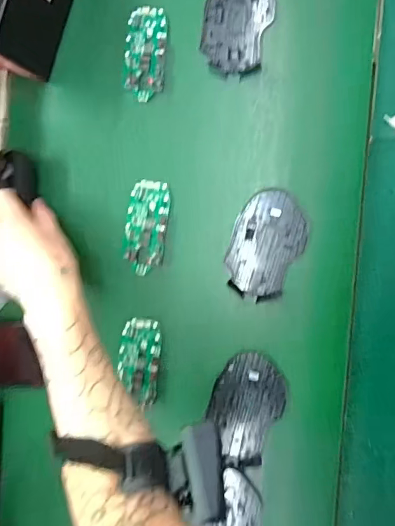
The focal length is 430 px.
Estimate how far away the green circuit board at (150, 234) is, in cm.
47.2
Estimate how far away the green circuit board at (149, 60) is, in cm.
47.0
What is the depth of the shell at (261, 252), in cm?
45.8
